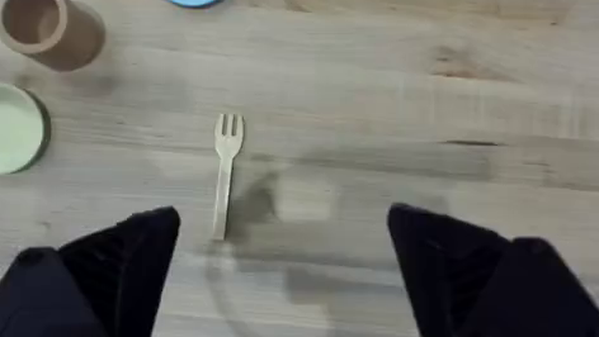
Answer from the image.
(1) Measure how far the surface at [72, 167] and the surface at [223, 38] are from each other. Use inches. Round it. Return JSON.
Solution: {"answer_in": 7}
(2) Camera-to-surface at [531, 19] range in inches? Round it. Return JSON.
Solution: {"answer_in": 17}
(3) How far away from the viewer does the surface at [223, 38] sit in inches? Round it. Return JSON.
Solution: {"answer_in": 16}
(4) Give the depth of the surface at [154, 75] relative to the camera. Use inches. Round it. Return JSON.
Solution: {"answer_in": 16}
(5) How far is the surface at [424, 132] from where the picture was taken in inches? Round it. Return JSON.
Solution: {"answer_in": 17}
(6) what is distance of the surface at [72, 167] to the camera
Use inches. Round it. Return JSON.
Solution: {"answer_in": 16}
